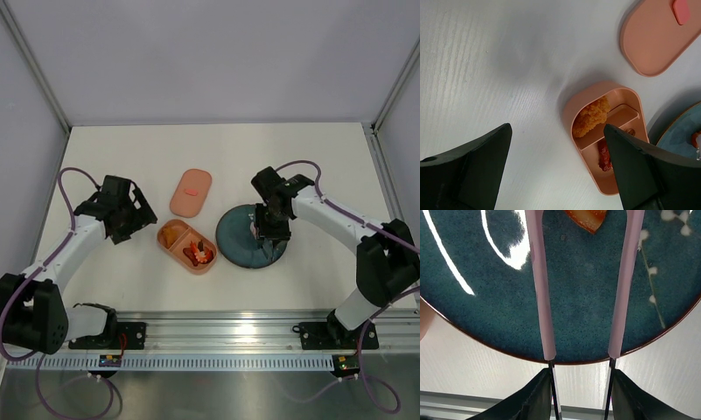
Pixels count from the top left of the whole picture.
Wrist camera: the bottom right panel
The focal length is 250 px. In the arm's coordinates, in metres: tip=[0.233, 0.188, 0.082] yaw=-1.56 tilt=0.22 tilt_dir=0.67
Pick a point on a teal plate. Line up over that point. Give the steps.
Teal plate: pixel (467, 257)
Where the gripper would land: (592, 317)
Error right in the picture ≈ -0.091 m
Error up in the picture ≈ 0.044 m
Picture right, in the arm's axes = (cos(yaw), sin(yaw)) = (cos(-1.56), sin(-1.56)) = (0.011, -1.000)
Picture up, in the arm's axes = (-sin(yaw), cos(yaw)) = (1.000, 0.011)
Move = error right × picture right + error up × picture up = -0.091 × (0.011, -1.000) + 0.044 × (1.000, 0.011) = (0.043, 0.091) m
New position = tip + move = (0.233, 0.188) + (0.043, 0.091) = (0.276, 0.279) m
Length of the move = √(0.043² + 0.091²) = 0.101 m
Lined up to begin with (within 0.02 m)? 0.101 ≥ 0.02, so no
